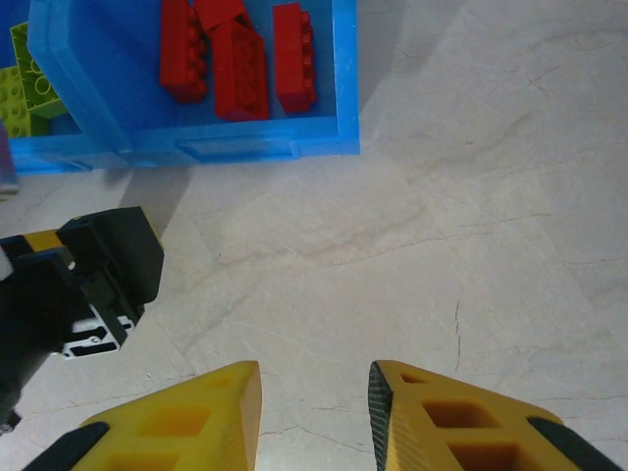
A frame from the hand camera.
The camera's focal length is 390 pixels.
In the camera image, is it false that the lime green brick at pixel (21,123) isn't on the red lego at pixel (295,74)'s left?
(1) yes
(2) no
(1) yes
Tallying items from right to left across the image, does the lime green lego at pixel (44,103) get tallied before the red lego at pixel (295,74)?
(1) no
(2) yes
(1) no
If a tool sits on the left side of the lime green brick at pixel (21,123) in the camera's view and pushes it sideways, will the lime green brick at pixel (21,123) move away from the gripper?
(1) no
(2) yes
(1) no
